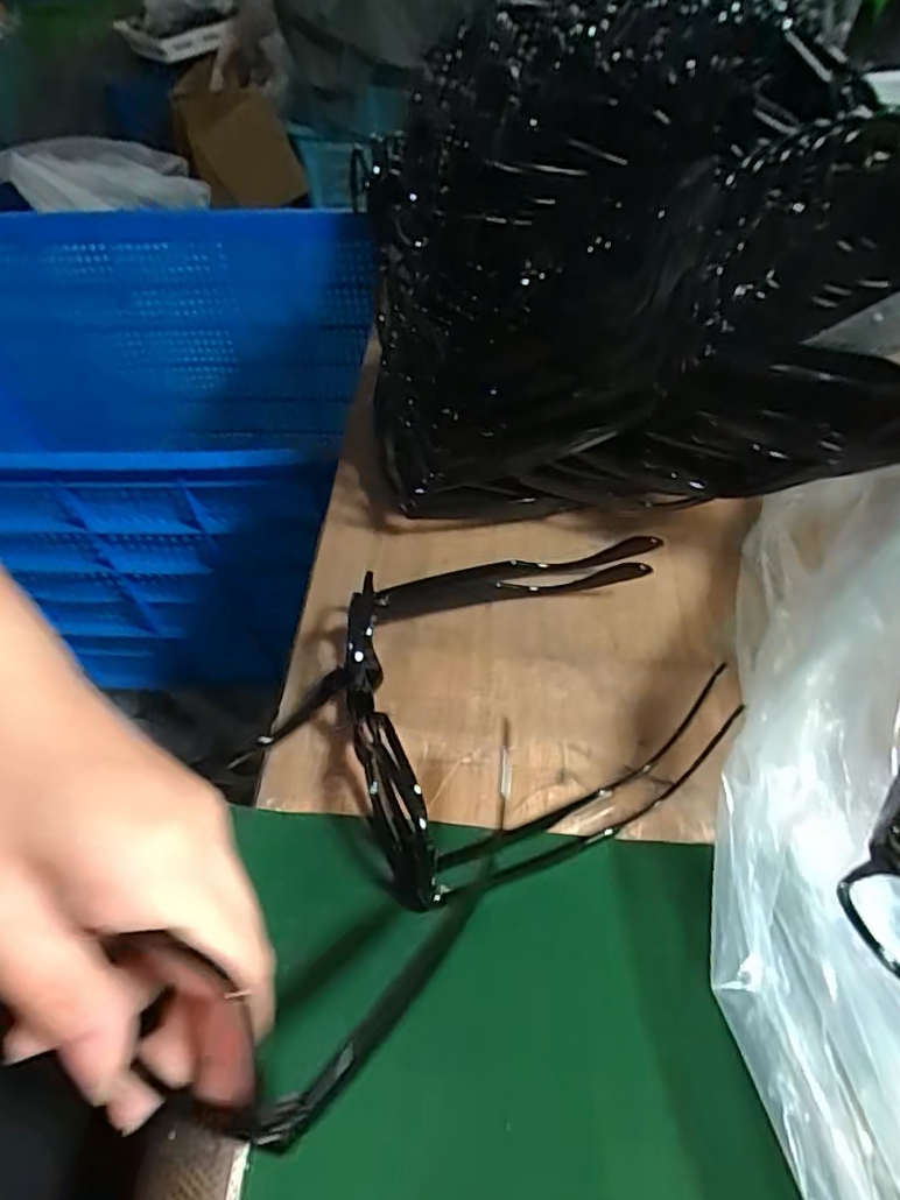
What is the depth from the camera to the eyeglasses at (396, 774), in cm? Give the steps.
Opposite edges: (364, 782), (726, 662)
Actual span across the view: about 17.6 cm
Apparent span = sqrt((726 - 364)^2 + (782 - 662)^2) = 381 px
Focal length: about 690 px
Depth = focal length * actual span / apparent span = 690 * 17.6 / 381 = 31.9 cm
